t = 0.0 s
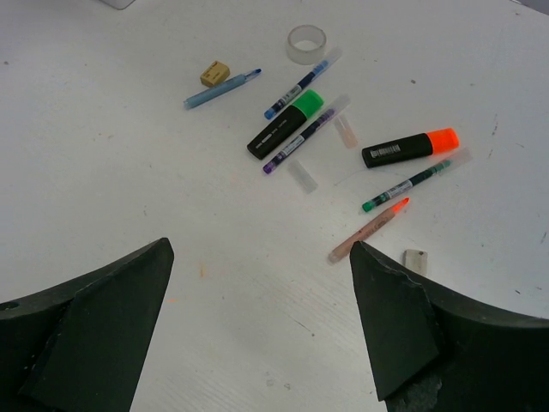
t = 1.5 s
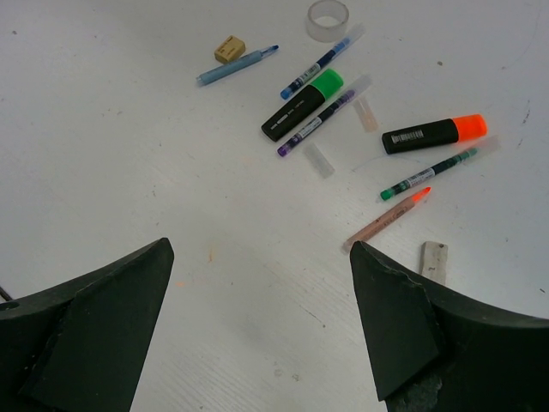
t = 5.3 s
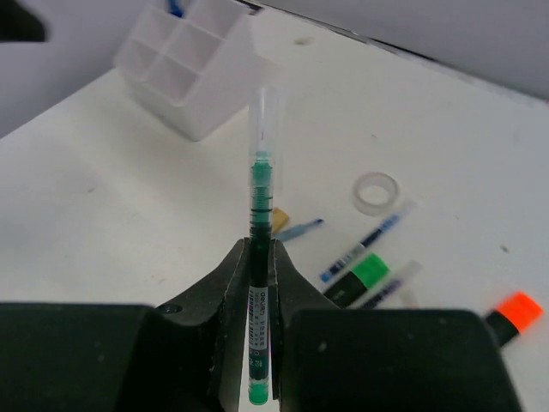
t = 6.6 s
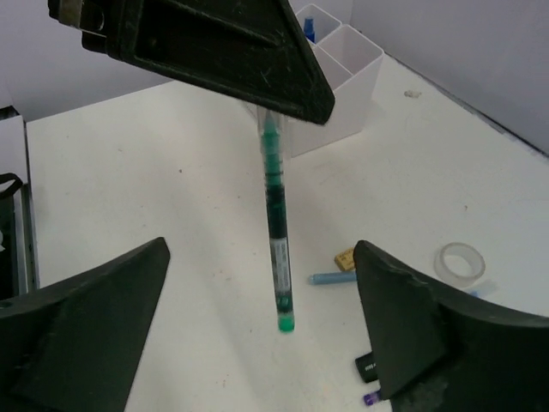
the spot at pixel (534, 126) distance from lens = 54 cm
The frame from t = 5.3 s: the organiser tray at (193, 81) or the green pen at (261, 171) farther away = The organiser tray
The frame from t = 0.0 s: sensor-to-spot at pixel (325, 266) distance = 33 cm
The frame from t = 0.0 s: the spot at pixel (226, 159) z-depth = 38 cm
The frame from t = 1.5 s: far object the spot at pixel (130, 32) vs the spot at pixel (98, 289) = The spot at pixel (130, 32)
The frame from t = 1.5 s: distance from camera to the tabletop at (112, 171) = 35 cm
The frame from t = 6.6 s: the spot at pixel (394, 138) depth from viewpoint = 54 cm
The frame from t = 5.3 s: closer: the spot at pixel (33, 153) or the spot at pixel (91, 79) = The spot at pixel (33, 153)
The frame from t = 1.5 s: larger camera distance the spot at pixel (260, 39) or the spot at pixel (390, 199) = The spot at pixel (260, 39)
